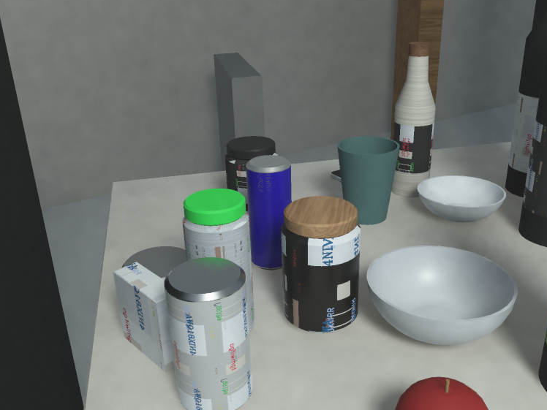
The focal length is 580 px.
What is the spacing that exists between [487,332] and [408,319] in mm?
76

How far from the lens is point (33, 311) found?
0.874 m

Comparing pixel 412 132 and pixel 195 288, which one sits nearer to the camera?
pixel 195 288

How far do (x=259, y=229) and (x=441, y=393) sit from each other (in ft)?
1.071

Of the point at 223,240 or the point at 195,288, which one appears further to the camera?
the point at 223,240

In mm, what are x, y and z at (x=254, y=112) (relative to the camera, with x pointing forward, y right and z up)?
(2185, -71, 353)

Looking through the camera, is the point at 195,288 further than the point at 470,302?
No

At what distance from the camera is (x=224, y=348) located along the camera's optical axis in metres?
0.458

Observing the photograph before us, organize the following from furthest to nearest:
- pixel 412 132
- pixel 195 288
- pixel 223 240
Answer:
pixel 412 132
pixel 223 240
pixel 195 288

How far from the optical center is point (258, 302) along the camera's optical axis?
2.116 ft

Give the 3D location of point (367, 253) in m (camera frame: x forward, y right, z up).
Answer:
(0.741, 0.121, -0.062)

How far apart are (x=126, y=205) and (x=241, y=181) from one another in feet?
0.700

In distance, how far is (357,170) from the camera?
2.554ft

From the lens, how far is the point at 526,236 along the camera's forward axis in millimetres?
761

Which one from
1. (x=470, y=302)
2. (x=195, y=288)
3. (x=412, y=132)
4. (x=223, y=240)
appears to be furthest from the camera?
(x=412, y=132)

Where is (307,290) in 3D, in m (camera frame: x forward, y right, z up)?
(0.565, 0.033, -0.084)

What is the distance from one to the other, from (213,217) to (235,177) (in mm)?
300

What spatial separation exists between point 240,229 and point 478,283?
0.269 m

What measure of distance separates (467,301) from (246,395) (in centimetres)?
26.8

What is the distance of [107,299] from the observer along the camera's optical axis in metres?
0.661

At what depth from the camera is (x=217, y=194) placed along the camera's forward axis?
21.74 inches

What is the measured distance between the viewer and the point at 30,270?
34.86 inches

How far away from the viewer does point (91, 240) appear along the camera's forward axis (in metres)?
2.557
